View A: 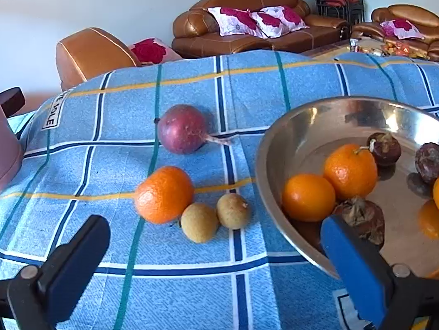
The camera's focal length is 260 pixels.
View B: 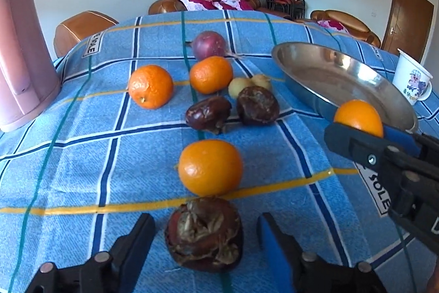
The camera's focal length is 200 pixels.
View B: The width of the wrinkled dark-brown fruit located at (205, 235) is 1.6 inches.
